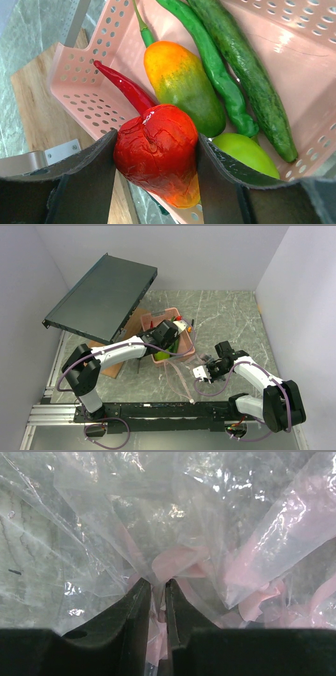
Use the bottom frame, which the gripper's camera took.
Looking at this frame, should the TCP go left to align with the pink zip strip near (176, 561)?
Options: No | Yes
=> No
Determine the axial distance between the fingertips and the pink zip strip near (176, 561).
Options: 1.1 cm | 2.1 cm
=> 2.1 cm
